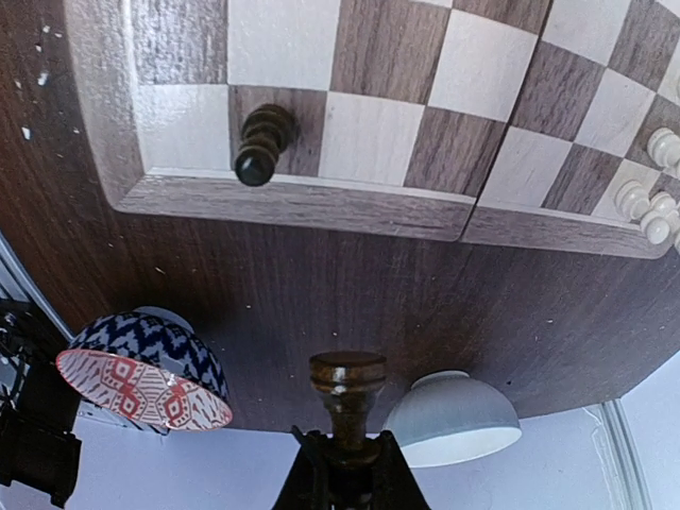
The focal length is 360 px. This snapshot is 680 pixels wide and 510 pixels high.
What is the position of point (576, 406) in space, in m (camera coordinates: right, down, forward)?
(0.340, 0.227, 0.423)

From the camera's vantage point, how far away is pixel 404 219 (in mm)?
133

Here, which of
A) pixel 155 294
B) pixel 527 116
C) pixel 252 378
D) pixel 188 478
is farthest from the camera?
pixel 188 478

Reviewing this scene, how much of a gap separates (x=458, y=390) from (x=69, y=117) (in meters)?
0.295

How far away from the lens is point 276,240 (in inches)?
6.84

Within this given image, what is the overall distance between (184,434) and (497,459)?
0.454 m

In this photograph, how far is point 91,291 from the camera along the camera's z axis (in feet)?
0.659

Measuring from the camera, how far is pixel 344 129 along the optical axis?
0.106 meters

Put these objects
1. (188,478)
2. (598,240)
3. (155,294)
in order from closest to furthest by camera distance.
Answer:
(598,240) < (155,294) < (188,478)

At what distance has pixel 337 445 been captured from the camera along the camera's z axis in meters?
0.078

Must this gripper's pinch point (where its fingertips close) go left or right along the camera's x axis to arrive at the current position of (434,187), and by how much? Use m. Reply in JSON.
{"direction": "right", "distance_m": 0.029}

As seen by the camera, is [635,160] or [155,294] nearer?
[635,160]

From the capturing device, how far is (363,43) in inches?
3.43

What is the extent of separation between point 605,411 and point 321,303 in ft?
1.894

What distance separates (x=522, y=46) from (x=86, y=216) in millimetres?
205

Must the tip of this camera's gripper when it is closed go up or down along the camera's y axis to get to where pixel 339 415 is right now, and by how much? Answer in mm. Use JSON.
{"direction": "up", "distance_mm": 17}

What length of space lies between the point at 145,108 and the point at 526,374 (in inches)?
14.11

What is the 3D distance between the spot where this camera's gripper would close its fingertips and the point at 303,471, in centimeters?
2.5

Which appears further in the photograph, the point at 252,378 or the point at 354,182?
the point at 252,378

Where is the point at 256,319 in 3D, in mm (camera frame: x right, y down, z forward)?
(-56, 42, 221)

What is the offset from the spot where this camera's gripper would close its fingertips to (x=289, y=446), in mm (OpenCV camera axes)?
(-76, 205, 339)

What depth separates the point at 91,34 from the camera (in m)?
0.076

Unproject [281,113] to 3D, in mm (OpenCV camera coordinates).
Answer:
(-19, -41, 100)

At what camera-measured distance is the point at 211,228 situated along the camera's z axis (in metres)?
0.167

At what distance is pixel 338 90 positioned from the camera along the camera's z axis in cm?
9.7

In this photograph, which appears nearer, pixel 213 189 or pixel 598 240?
pixel 213 189
